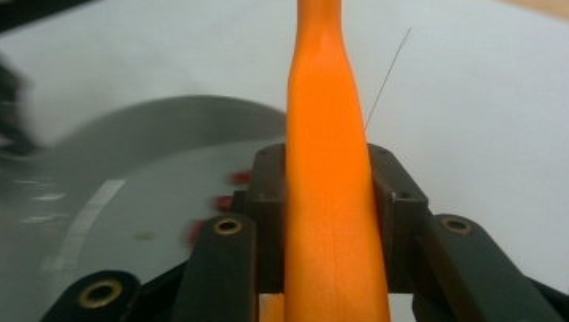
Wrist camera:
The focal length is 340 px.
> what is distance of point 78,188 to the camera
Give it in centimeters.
20.4
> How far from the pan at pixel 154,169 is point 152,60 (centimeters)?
12.5
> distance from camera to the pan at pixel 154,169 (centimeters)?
22.2
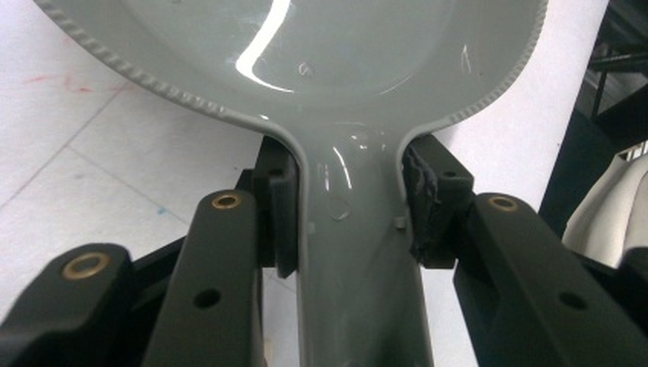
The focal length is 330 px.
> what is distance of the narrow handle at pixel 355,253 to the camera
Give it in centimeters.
8.7
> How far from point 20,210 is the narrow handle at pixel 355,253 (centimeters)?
11.8
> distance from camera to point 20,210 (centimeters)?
11.5
